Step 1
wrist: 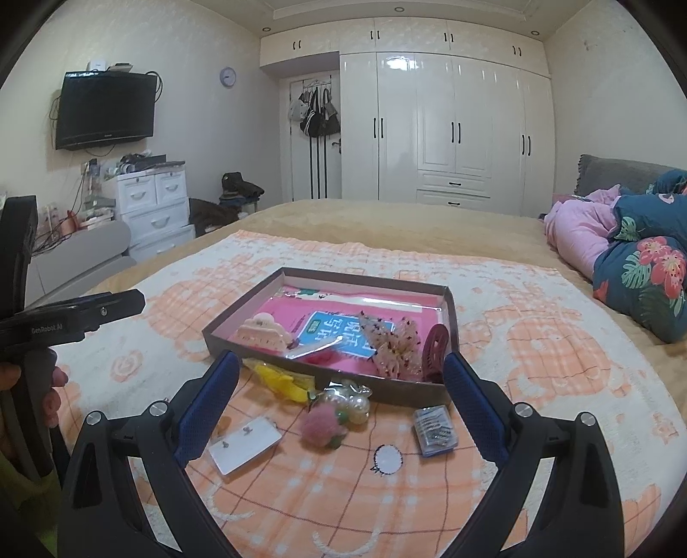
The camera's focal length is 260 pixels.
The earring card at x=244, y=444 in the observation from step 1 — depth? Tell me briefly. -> The earring card at x=244, y=444 in the observation from step 1 sits about 182 mm away.
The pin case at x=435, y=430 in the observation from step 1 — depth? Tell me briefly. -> About 189 mm from the camera.
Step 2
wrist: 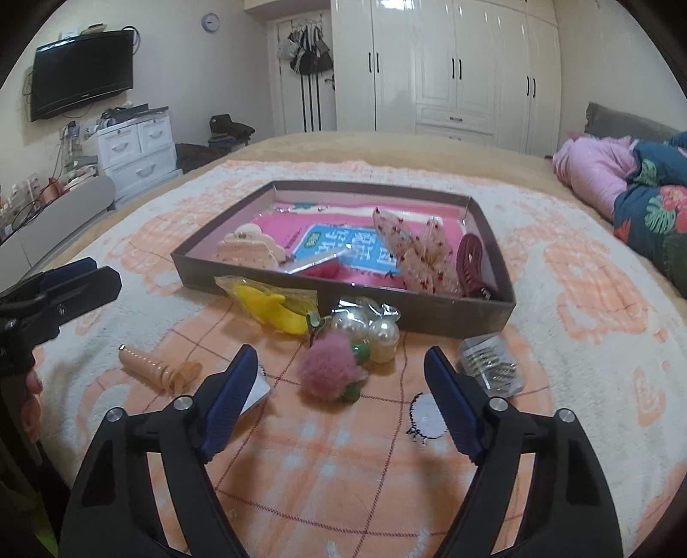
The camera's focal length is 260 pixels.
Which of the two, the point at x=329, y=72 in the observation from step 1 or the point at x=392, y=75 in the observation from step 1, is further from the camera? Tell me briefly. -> Farther: the point at x=329, y=72 in the observation from step 1
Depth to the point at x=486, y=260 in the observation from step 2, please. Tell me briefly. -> It's 232 mm away.
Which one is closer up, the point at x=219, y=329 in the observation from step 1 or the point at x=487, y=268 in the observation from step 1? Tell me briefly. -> the point at x=219, y=329 in the observation from step 1
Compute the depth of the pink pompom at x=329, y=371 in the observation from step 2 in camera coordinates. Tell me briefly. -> Looks like 134 mm.
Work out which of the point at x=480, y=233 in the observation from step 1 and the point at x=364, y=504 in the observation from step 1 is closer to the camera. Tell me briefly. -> The point at x=364, y=504 in the observation from step 1 is closer to the camera.
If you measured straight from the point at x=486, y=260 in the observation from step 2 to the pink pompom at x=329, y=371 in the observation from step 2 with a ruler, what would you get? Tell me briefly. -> About 192 mm.
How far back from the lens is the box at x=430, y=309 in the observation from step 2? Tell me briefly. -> Somewhere near 170 mm.
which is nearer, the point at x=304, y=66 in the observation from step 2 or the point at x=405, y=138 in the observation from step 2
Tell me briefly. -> The point at x=405, y=138 in the observation from step 2, I think.
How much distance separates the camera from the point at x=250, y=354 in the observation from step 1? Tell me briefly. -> Close to 274 mm.
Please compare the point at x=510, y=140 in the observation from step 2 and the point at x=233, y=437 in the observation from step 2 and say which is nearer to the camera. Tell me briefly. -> The point at x=233, y=437 in the observation from step 2 sits closer.
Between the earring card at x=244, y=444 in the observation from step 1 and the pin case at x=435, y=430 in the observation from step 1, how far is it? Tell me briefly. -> They're about 162 mm apart.
